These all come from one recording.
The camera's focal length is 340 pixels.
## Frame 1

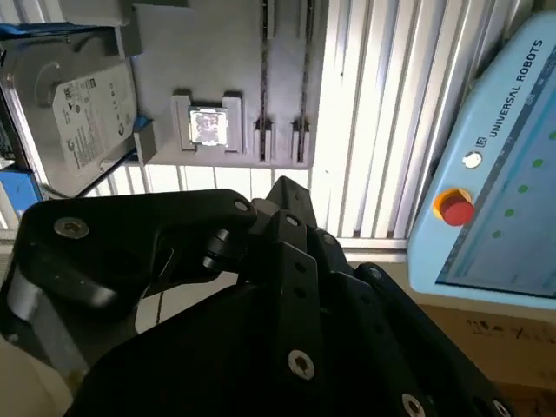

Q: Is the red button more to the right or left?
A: right
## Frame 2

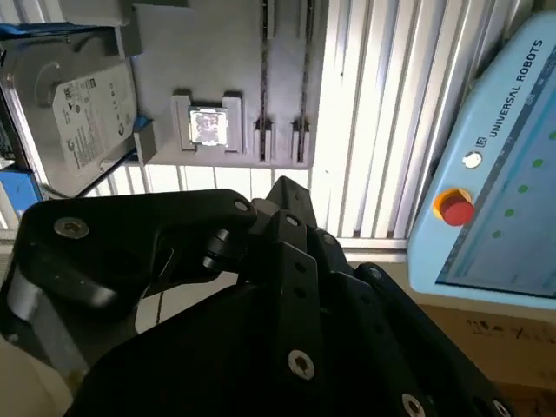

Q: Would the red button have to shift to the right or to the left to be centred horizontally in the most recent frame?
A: left
